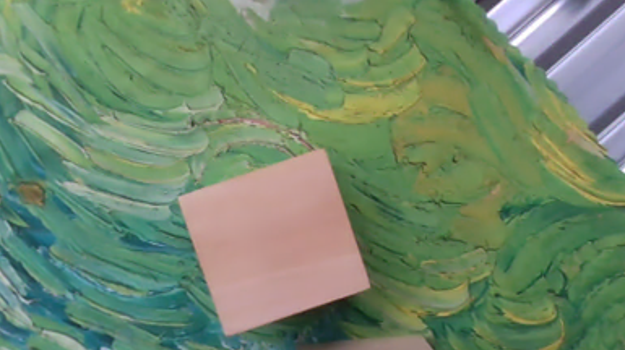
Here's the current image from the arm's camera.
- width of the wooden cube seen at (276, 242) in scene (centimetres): 6
